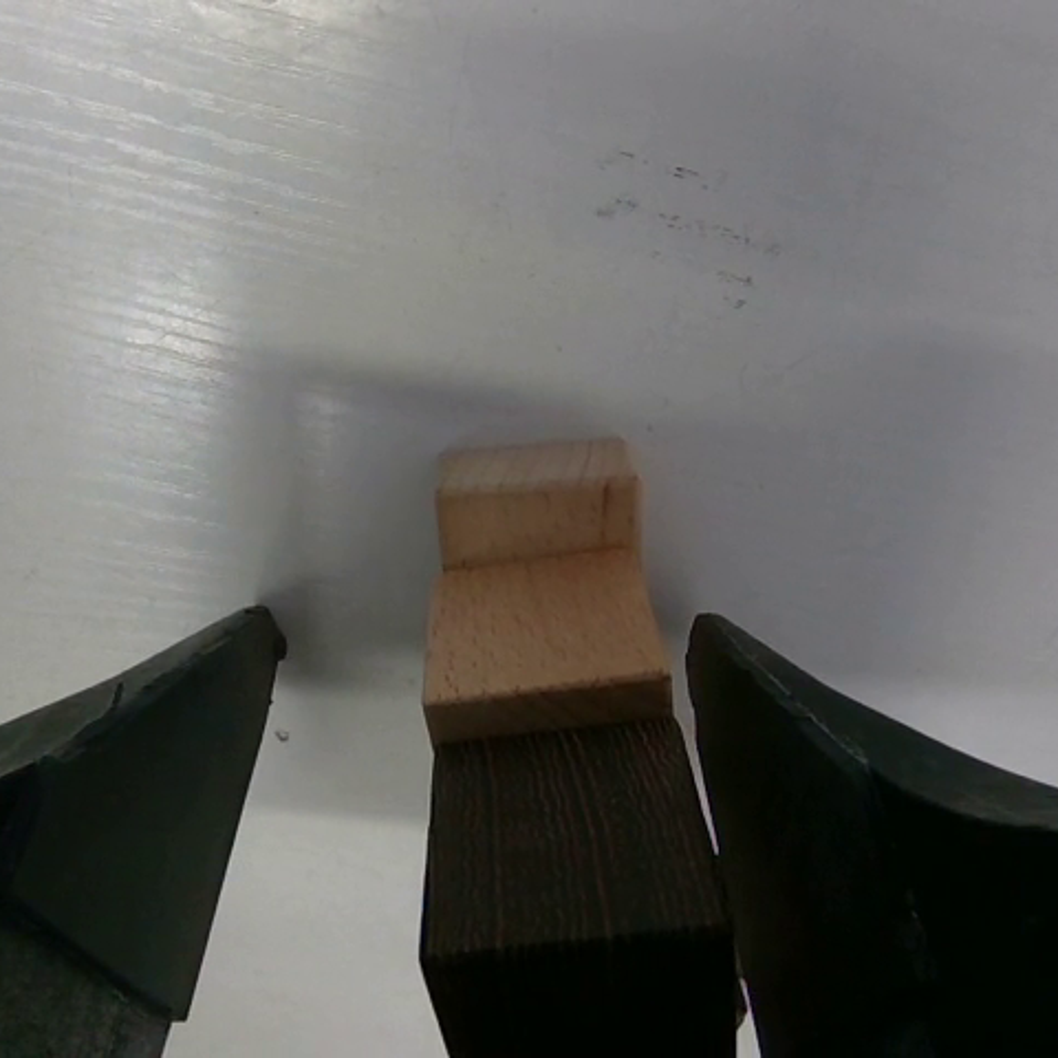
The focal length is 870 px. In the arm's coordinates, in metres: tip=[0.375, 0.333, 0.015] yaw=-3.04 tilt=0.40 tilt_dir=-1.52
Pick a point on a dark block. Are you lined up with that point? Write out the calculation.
Dark block: pixel (569, 871)
Spot straight below the gripper: (478, 631)
Error right in the picture ≈ 0.010 m
Error up in the picture ≈ 0.014 m (measured in the arm's xy plane; from this camera angle, the point appears below the landing spot)
Picture right, in the arm's axes = (cos(yaw), sin(yaw)) = (cos(-3.04), sin(-3.04)) = (-0.995, -0.101)
Picture up, in the arm's axes = (-sin(yaw), cos(yaw)) = (0.101, -0.995)
Move = error right * picture right + error up * picture up = 0.010 * (-0.995, -0.101) + 0.014 * (0.101, -0.995) = (-0.009, -0.015) m
Goal = tip + move = (0.375, 0.333) + (-0.009, -0.015) = (0.366, 0.318) m
Length of the move = sqrt((-0.009)^2 + (-0.015)^2) = 0.017 m
Lined up (within 0.02 m)? 0.017 < 0.02, so yes
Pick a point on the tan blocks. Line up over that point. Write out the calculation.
Tan blocks: pixel (541, 649)
Spot straight below the gripper: (478, 631)
Error right in the picture ≈ 0.009 m
Error up in the picture ≈ 0.021 m (measured in the arm's xy plane; from this camera angle, the point appears below the landing spot)
Picture right, in the arm's axes = (cos(yaw), sin(yaw)) = (cos(-3.04), sin(-3.04)) = (-0.995, -0.101)
Picture up, in the arm's axes = (-sin(yaw), cos(yaw)) = (0.101, -0.995)
Move = error right * picture right + error up * picture up = 0.009 * (-0.995, -0.101) + 0.021 * (0.101, -0.995) = (-0.007, -0.022) m
Goal = tip + move = (0.375, 0.333) + (-0.007, -0.022) = (0.368, 0.311) m
Length of the move = sqrt((-0.007)^2 + (-0.022)^2) = 0.023 m
Lined up already (within 0.02 m)? 0.023 >= 0.02, so no
